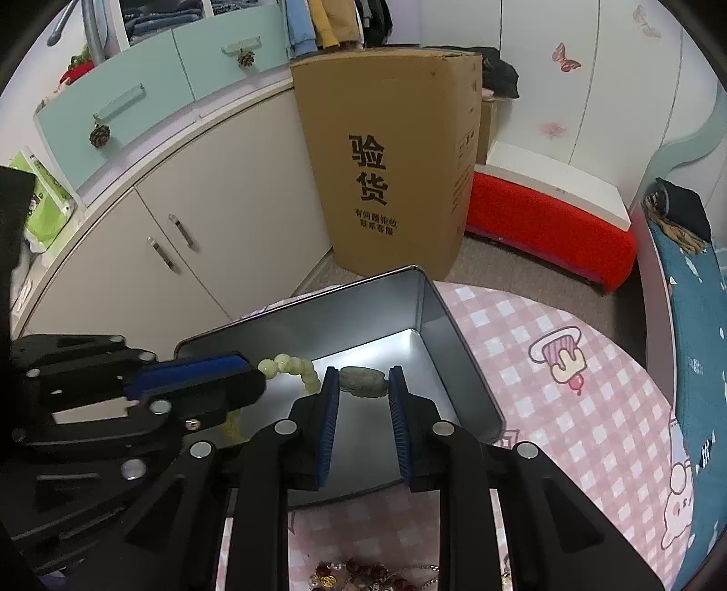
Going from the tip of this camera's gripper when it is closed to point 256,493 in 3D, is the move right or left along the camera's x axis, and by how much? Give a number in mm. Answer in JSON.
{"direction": "left", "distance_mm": 27}

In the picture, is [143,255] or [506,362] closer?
[506,362]

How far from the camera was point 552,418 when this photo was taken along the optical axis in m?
0.145

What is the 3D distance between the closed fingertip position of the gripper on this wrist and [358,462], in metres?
0.059

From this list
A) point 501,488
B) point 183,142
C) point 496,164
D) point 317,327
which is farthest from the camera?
point 496,164

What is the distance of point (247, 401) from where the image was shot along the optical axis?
10.6 cm

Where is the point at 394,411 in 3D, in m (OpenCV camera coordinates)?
(0.011, 0.040, 0.101)

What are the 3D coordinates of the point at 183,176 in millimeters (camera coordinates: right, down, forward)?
(-403, -285, 483)

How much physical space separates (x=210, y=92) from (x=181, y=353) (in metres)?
0.743

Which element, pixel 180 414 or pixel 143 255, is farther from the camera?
pixel 143 255

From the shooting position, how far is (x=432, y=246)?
833 mm

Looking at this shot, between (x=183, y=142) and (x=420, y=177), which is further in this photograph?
(x=420, y=177)

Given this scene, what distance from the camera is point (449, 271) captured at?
3.546ft

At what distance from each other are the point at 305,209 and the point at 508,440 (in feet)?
2.990

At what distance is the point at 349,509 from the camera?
133mm

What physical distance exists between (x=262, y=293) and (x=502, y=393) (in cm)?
84.6

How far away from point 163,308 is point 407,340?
0.640 metres

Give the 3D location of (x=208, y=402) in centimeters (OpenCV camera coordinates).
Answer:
(-5.7, 3.5, 8.7)

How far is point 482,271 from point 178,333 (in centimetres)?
110.1

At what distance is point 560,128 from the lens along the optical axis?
31.63 inches

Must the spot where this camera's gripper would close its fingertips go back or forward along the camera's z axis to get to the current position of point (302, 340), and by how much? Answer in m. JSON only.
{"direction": "forward", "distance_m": 0.034}

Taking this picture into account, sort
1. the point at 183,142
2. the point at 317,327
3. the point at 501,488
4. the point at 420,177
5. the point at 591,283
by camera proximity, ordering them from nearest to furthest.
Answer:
the point at 501,488 → the point at 317,327 → the point at 183,142 → the point at 420,177 → the point at 591,283

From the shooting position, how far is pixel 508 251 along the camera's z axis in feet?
3.679

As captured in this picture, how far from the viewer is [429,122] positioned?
51.7cm

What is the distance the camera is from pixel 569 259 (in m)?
0.915

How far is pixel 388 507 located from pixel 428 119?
660mm

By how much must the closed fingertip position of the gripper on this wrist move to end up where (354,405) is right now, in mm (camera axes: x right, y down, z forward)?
(-8, 25, 33)
